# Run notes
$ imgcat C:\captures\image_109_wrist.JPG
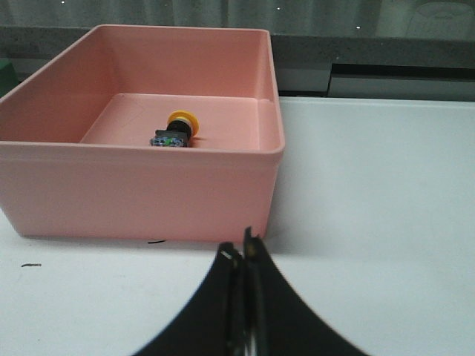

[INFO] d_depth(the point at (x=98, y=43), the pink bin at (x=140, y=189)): 211 mm
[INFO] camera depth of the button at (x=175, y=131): 404 mm
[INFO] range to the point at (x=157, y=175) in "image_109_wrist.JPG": 268 mm
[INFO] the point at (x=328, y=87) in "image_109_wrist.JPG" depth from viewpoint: 570 mm
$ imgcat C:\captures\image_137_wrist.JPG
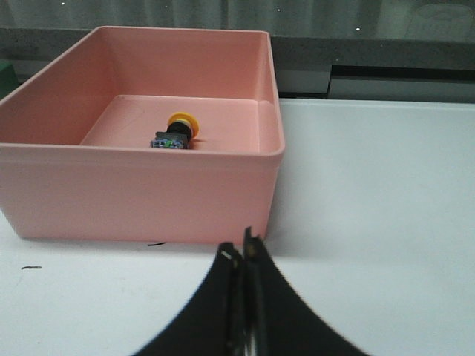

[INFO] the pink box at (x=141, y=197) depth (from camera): 282 mm
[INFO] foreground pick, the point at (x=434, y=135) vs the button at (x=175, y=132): the button at (x=175, y=132)
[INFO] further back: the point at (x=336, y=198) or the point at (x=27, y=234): the point at (x=336, y=198)
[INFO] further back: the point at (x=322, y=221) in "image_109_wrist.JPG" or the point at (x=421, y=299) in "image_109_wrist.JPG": the point at (x=322, y=221) in "image_109_wrist.JPG"
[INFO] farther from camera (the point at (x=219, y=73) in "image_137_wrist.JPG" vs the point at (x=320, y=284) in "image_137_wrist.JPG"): the point at (x=219, y=73) in "image_137_wrist.JPG"
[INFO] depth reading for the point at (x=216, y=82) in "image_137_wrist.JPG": 536 mm
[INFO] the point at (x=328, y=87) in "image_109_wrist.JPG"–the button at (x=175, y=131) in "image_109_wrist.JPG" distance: 282 mm
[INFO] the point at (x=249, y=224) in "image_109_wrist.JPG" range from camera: 299 mm
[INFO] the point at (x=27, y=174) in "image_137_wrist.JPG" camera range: 270 mm
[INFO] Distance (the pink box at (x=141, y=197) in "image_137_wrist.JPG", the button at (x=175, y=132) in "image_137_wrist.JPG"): 148 mm
